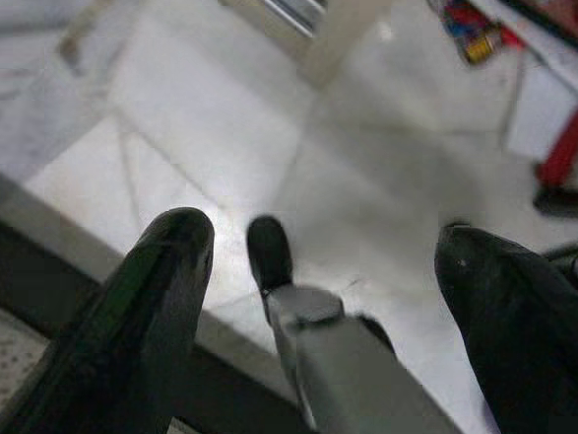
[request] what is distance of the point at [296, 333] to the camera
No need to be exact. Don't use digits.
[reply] Thirty centimetres.
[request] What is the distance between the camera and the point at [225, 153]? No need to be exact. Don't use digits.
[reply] Sixty-four centimetres.
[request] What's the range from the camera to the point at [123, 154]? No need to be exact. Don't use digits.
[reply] Sixty-three centimetres.
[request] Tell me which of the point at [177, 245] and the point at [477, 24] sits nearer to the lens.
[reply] The point at [177, 245].
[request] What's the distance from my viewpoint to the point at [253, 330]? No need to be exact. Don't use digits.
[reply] Sixty-seven centimetres.
